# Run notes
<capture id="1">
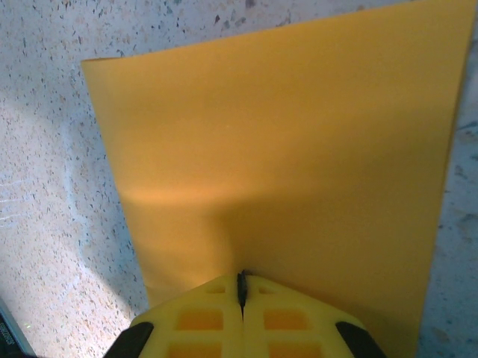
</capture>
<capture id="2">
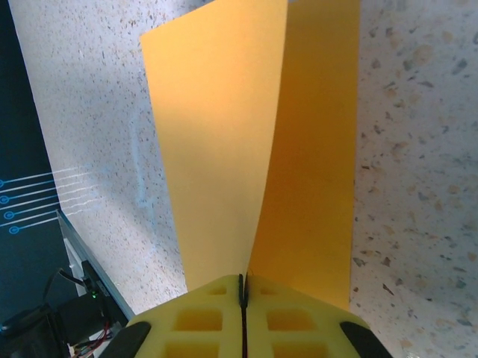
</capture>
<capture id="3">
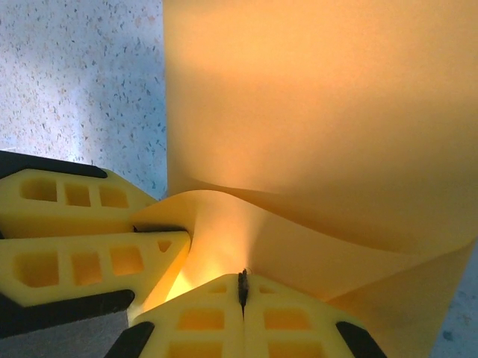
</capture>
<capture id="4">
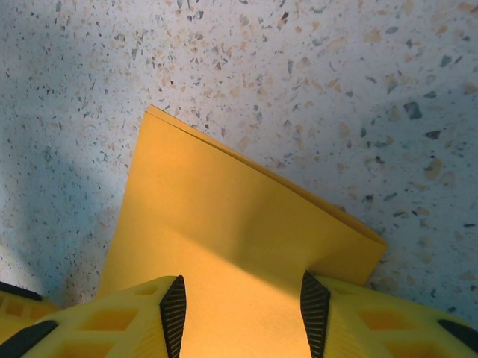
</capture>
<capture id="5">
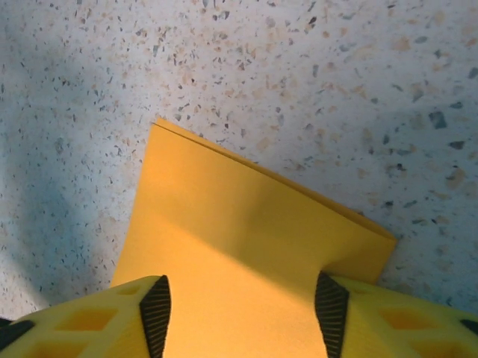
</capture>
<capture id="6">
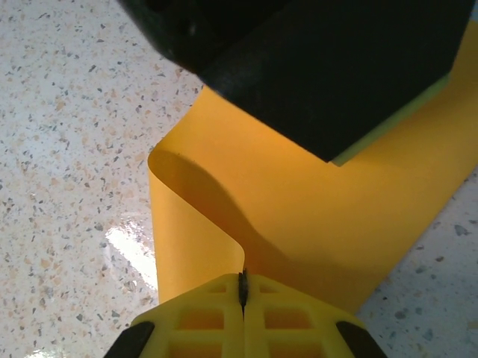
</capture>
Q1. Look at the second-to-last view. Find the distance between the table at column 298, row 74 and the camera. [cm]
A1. 9.0

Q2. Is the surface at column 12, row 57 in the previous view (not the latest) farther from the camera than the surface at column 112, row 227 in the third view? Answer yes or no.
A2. yes

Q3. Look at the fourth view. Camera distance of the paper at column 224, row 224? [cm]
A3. 10.5

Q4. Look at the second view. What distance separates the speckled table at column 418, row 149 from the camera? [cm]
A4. 7.9

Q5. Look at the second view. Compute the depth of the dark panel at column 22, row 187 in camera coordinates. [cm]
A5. 62.1

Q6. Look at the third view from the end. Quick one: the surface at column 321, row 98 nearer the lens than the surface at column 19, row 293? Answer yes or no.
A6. yes

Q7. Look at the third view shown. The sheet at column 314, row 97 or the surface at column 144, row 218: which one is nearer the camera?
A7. sheet at column 314, row 97

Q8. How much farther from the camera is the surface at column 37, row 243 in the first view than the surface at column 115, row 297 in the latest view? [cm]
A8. 10.6

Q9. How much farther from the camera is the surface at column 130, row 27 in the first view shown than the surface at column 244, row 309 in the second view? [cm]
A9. 4.0

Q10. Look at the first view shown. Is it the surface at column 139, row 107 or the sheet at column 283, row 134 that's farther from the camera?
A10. surface at column 139, row 107

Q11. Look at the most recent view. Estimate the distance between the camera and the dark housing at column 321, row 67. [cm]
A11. 5.2

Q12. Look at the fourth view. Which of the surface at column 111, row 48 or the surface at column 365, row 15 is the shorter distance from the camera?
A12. surface at column 365, row 15

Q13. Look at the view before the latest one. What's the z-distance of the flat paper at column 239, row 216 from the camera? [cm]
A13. 10.4

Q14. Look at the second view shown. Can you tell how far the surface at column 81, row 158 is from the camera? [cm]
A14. 36.8

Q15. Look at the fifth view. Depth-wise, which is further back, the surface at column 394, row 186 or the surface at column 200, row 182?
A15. surface at column 200, row 182

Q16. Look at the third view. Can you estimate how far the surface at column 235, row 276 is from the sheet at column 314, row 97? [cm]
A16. 5.5

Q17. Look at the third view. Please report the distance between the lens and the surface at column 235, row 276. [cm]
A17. 8.7

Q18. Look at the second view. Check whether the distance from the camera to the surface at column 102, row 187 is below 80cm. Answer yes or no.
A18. yes

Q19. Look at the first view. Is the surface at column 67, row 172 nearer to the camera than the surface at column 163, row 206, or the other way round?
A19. surface at column 163, row 206

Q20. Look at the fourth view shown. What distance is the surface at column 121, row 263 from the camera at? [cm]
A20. 13.7

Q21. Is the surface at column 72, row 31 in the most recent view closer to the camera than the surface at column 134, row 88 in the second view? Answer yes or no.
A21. yes

